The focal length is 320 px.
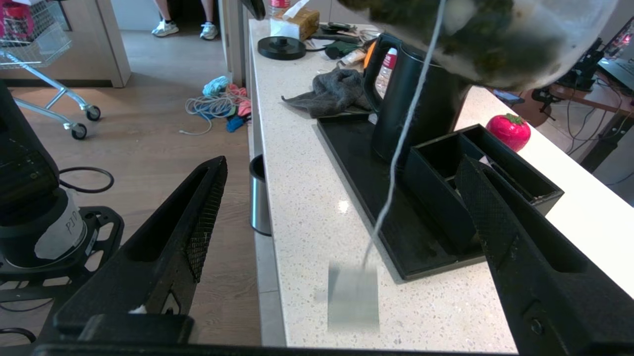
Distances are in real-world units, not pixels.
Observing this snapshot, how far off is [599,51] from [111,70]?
270.0 centimetres

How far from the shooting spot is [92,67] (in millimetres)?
2226

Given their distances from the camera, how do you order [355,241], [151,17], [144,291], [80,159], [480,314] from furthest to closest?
[151,17], [80,159], [355,241], [480,314], [144,291]

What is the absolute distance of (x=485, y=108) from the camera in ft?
2.468

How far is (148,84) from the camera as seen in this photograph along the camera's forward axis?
96.98 inches

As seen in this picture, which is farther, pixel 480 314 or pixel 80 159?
pixel 80 159

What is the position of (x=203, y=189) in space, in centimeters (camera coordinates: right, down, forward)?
(-3.6, 0.3, 10.2)

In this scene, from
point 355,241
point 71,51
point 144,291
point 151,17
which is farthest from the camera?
point 151,17

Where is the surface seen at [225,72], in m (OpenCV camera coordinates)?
(-0.780, -0.924, 2.711)

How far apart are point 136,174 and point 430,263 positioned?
1.718 meters

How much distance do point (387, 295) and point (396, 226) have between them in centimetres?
10.6

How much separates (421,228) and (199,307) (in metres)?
1.036

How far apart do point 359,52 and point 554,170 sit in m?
0.542

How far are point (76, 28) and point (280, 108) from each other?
7.121ft

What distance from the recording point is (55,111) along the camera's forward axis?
2.088 meters

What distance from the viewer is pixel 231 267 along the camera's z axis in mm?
1337

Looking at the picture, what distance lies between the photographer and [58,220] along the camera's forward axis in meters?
0.378

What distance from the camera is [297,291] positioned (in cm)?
36.2

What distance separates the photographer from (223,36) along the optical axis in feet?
8.909

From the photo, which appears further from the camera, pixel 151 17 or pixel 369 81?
pixel 151 17

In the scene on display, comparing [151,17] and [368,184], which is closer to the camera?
[368,184]

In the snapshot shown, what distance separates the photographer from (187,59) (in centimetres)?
284.7

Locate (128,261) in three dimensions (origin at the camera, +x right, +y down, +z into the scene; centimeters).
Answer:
(-4.4, 1.9, 7.5)
